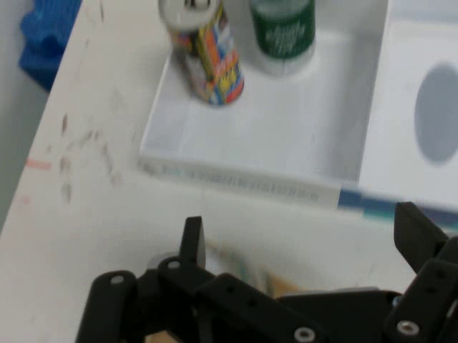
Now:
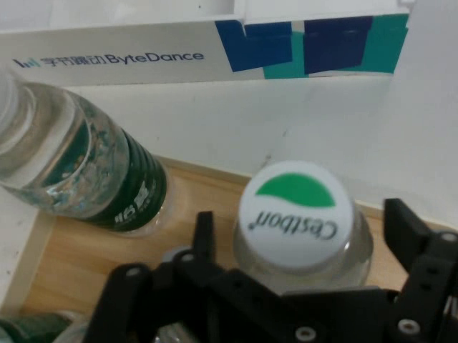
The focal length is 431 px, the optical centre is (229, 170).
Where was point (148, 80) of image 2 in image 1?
[262, 197]
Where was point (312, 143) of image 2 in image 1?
[398, 284]
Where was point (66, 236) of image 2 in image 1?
hidden
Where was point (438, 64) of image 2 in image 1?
out of view
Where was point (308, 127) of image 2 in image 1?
[396, 269]
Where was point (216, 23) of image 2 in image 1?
[341, 191]
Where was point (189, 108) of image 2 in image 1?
[294, 228]
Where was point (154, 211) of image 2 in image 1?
hidden
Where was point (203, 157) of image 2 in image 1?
[301, 274]
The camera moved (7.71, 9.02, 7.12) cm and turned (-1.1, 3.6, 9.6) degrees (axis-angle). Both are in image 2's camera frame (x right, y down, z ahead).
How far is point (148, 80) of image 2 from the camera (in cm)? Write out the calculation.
Same point in image 1: (262, 197)
Lens distortion: small
With the camera's turn undone = (262, 197) rotated by (1.1, -3.6, -9.6) degrees = (238, 185)
Parallax in y = 185 - 80 = 105 px
Pixels from centre = 185 - 170 = 15 px
Depth = (focal length · move down - pixels from centre · move ahead) / parallax = (431 · 9.02 - 15 · 7.12) / 105 = (3887.62 - 106.8) / 105 = 3780.82 / 105 = 36.0 cm
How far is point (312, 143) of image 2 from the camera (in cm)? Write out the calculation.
Same point in image 1: (398, 284)
Lens distortion: small
With the camera's turn undone = (398, 284) rotated by (1.1, -3.6, -9.6) degrees = (382, 246)
Parallax in y = 246 - 143 = 103 px
Pixels from centre = 246 - 170 = 76 px
Depth = (focal length · move down - pixels from centre · move ahead) / parallax = (431 · 9.02 - 76 · 7.12) / 103 = (3887.62 - 541.12) / 103 = 3346.5 / 103 = 32.5 cm
